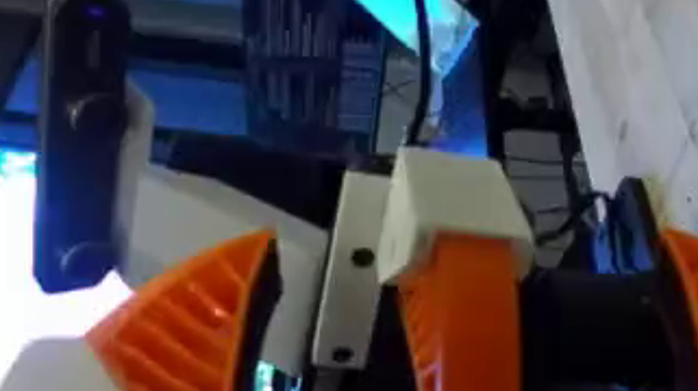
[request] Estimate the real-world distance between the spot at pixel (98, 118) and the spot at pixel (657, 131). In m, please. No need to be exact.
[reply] Approximately 0.33 m
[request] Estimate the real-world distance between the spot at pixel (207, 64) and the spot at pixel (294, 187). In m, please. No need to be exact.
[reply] Approximately 3.36 m
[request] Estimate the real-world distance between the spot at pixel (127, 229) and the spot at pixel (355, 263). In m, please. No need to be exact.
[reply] Approximately 0.11 m
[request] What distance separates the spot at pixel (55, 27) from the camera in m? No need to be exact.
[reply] Approximately 0.30 m
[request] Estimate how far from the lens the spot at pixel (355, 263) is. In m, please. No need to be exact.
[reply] Approximately 0.27 m
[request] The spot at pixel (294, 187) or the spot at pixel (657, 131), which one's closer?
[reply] The spot at pixel (294, 187)
